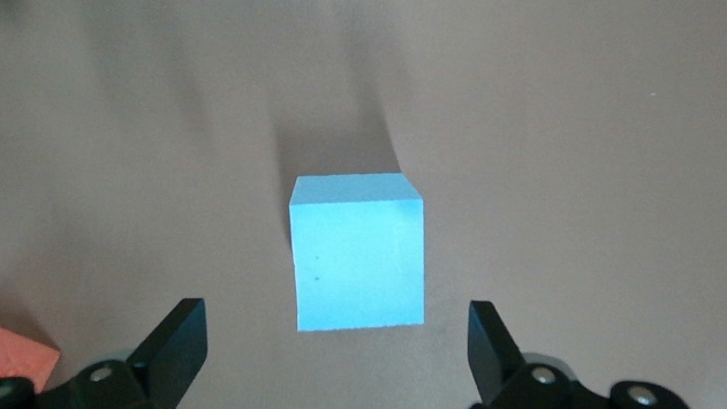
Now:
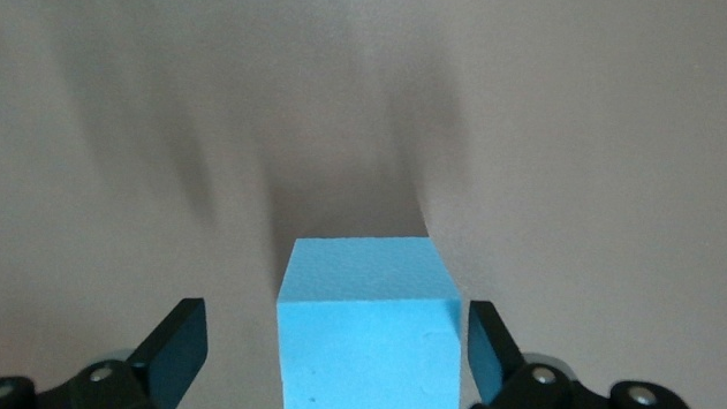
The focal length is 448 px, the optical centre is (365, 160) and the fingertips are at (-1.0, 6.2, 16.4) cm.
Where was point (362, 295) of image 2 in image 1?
[351, 200]
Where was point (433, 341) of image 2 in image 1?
[404, 232]
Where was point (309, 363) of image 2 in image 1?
[314, 251]
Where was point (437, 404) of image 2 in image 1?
[408, 281]
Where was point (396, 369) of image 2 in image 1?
[378, 253]
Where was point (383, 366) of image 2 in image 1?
[368, 252]
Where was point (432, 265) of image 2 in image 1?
[402, 185]
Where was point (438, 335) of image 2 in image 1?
[407, 227]
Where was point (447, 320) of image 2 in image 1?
[413, 216]
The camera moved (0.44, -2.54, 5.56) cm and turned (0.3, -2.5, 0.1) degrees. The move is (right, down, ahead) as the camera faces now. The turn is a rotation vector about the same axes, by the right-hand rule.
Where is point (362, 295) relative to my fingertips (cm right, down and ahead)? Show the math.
Match in image 1: (351, 200)
Lens distortion: small
Corrected for the turn = (351, 200) rotated by (-0.3, 2.5, -0.1) degrees = (371, 202)
Parallax in y = 202 - 295 = -93 px
Pixels from centre = 202 - 160 = 42 px
Depth = (focal length * move down - pixels from centre * move ahead) / parallax = (448 * (-2.54) - 42 * 5.56) / (-93) = (-1137.92 - 233.52) / (-93) = -1371.44 / (-93) = 14.7 cm
Right of the camera = (x - centre x) * depth / focal length = (362 - 365) * 14.7 / 448 = -0.1 cm
Down from the camera = (y - centre y) * depth / focal length = (295 - 160) * 14.7 / 448 = 4.4 cm
Offset = (right, down, depth) - fingertips = (-0.1, 4.4, 14.7) - (-1.0, 6.2, 16.4) = (0.9, -1.8, -1.7) cm
Between the fingers? no
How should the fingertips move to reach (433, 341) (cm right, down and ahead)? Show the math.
Match in image 1: (404, 232)
Lens distortion: small
Corrected for the turn = (404, 232) rotated by (-0.3, 2.5, -0.1) degrees = (424, 235)
Parallax in y = 235 - 341 = -106 px
Pixels from centre = 235 - 160 = 75 px
Depth = (focal length * move down - pixels from centre * move ahead) / parallax = (448 * (-2.54) - 75 * 5.56) / (-106) = (-1137.92 - 417) / (-106) = -1554.92 / (-106) = 14.7 cm
Right of the camera = (x - centre x) * depth / focal length = (433 - 365) * 14.7 / 448 = 2.2 cm
Down from the camera = (y - centre y) * depth / focal length = (341 - 160) * 14.7 / 448 = 5.9 cm
Offset = (right, down, depth) - fingertips = (2.2, 5.9, 14.7) - (-1.0, 6.2, 16.4) = (3.2, -0.3, -1.7) cm
Between the fingers? maybe
